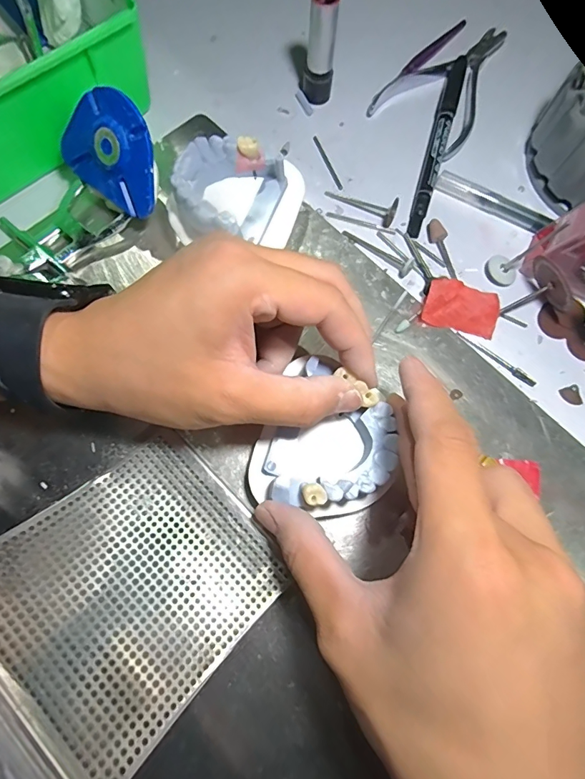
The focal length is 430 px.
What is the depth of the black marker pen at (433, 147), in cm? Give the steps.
Edge pixels: (454, 60), (417, 238)
Real size across the view ≈ 11.6 cm
Size in the image = √((454 - 417)² + (238 - 60)²) = 182 px
Depth = focal length · real size / size in the image = 430 · 11.6 / 182 = 27.4 cm
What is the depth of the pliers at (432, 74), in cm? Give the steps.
Edge pixels: (366, 116), (506, 33)
Real size across the view ≈ 11.0 cm
Size in the image = √((506 - 366)² + (116 - 33)²) = 163 px
Depth = focal length · real size / size in the image = 430 · 11.0 / 163 = 29.0 cm
